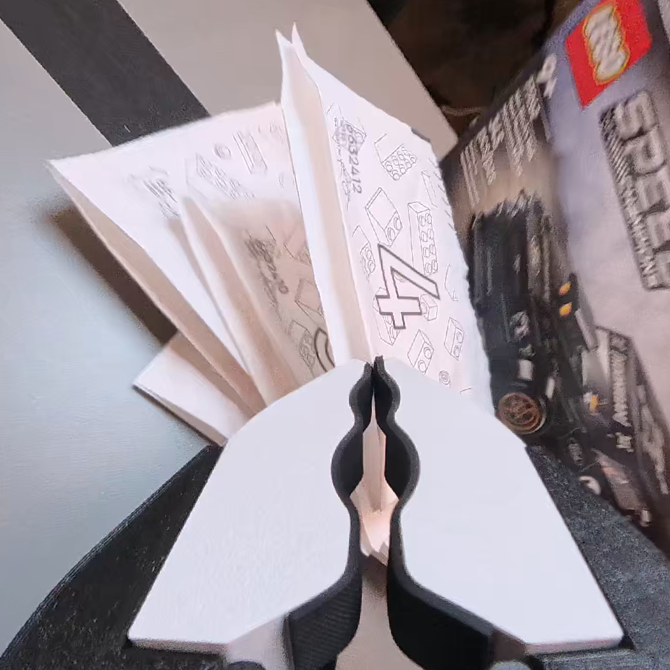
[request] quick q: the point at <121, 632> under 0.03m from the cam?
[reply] No.
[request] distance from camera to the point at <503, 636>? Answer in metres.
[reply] Approx. 0.058m.
